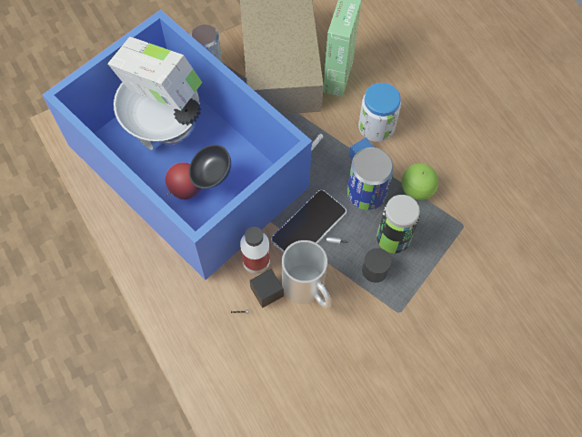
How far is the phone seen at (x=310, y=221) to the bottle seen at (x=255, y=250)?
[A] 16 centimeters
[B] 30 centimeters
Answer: A
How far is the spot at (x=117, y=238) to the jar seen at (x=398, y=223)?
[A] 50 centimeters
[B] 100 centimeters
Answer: A
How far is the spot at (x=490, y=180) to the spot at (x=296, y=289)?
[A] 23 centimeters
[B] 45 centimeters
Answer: B
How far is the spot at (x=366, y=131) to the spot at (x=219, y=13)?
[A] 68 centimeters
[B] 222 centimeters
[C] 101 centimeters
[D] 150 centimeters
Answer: D
